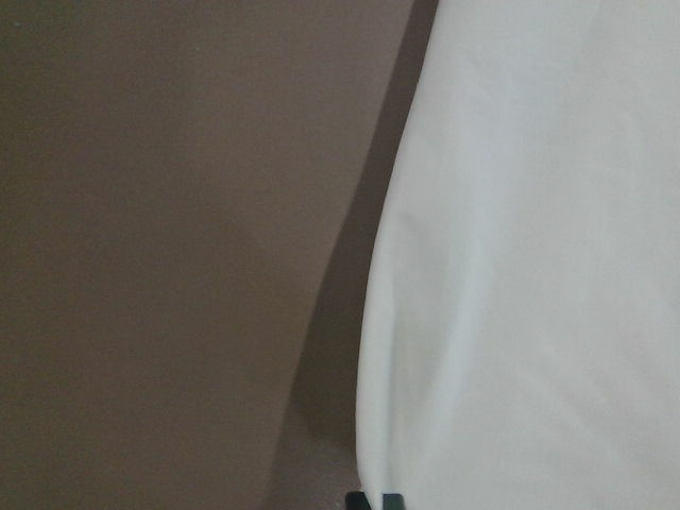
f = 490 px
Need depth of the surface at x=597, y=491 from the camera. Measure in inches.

7.6in, roughly.

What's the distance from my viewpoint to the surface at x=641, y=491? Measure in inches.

I'd estimate 7.7in.

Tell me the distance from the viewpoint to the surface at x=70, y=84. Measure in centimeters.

The camera is 17.4cm from the surface at x=70, y=84.

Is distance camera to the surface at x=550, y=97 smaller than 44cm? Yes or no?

Yes

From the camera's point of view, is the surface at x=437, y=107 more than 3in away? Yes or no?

Yes

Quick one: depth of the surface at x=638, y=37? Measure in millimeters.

Its depth is about 193mm.

